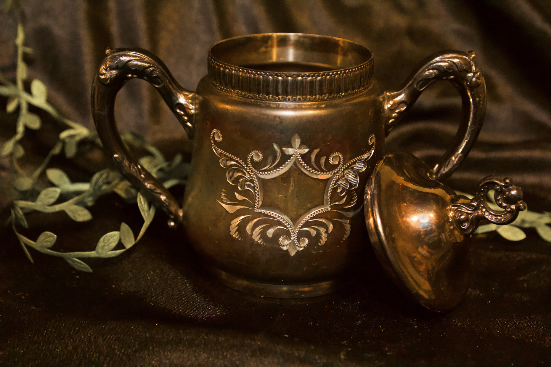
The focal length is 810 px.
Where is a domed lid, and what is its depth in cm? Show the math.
Pixel: (428, 227)
Endpoints: (389, 154), (464, 295)
Size in the image = √((464 - 389)² + (295 - 154)²) = 160 px
Actual size ≈ 7.9 cm
Depth = focal length × actual size / size in the image = 810 × 7.9 / 160 = 40.0 cm
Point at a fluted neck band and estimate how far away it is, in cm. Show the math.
Pixel: (290, 66)
Endpoints: (208, 64), (371, 68)
Size in the image = √((371 - 208)² + (68 - 64)²) = 163 px
Actual size ≈ 8.7 cm
Depth = focal length × actual size / size in the image = 810 × 8.7 / 163 = 43.2 cm
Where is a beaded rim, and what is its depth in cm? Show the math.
Pixel: (290, 80)
Endpoints: (209, 78), (370, 80)
Size in the image = √((370 - 209)² + (80 - 78)²) = 161 px
Actual size ≈ 7.7 cm
Depth = focal length × actual size / size in the image = 810 × 7.7 / 161 = 38.7 cm
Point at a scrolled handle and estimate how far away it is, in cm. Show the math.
Pixel: (106, 121)
Endpoints: (126, 48), (171, 225)
Size in the image = √((171 - 126)² + (225 - 48)²) = 183 px
Actual size ≈ 9.3 cm
Depth = focal length × actual size / size in the image = 810 × 9.3 / 183 = 41.2 cm
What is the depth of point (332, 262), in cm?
41.2
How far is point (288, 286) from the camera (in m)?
0.423
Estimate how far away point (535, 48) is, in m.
0.539
